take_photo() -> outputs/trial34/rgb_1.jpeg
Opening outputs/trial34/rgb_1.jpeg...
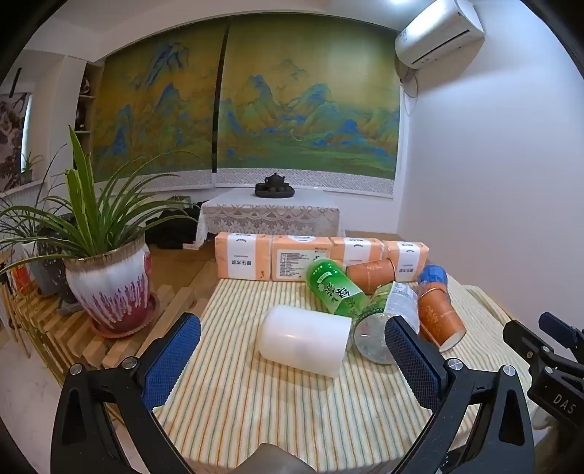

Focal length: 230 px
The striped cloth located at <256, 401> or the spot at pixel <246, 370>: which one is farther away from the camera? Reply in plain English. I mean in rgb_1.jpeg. For the striped cloth located at <256, 401> versus the spot at pixel <246, 370>, the deeper object is the spot at pixel <246, 370>.
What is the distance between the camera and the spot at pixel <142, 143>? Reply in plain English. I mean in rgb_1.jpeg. The depth of the spot at pixel <142, 143> is 1.52 m.
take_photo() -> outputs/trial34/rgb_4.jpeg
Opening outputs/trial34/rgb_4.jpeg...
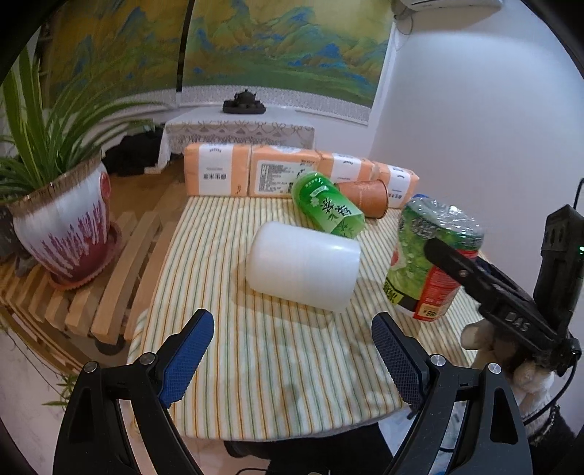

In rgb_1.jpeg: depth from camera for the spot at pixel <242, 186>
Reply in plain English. The spot at pixel <242, 186> lies at roughly 1.73 m from the camera.
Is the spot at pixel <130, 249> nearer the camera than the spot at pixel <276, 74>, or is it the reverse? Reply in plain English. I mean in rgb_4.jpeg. When the spot at pixel <130, 249> and the spot at pixel <276, 74> are compared by distance to the camera, the closer is the spot at pixel <130, 249>.
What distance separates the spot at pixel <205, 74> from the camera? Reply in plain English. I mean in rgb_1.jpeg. The range from the camera to the spot at pixel <205, 74> is 1.33 m.
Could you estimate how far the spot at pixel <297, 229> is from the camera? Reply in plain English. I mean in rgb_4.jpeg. The range from the camera to the spot at pixel <297, 229> is 0.21 m.
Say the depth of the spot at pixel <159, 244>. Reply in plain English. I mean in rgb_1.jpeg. Along the camera's viewing axis, the spot at pixel <159, 244> is 1.32 m out.
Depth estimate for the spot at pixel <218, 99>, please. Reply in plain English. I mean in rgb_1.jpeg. The spot at pixel <218, 99> lies at roughly 1.44 m from the camera.
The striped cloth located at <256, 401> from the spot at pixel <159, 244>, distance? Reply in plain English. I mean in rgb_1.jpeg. distance from the striped cloth located at <256, 401> to the spot at pixel <159, 244> is roughly 1.42 m
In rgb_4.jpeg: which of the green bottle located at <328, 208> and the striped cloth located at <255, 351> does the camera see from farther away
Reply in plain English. Of the green bottle located at <328, 208> and the striped cloth located at <255, 351>, the one sitting further away is the green bottle.
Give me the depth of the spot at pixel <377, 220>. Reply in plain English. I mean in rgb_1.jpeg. The camera sees the spot at pixel <377, 220> at a depth of 1.86 m.
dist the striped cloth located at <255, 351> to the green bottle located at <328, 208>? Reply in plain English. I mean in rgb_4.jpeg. The striped cloth located at <255, 351> and the green bottle located at <328, 208> are 0.20 m apart.
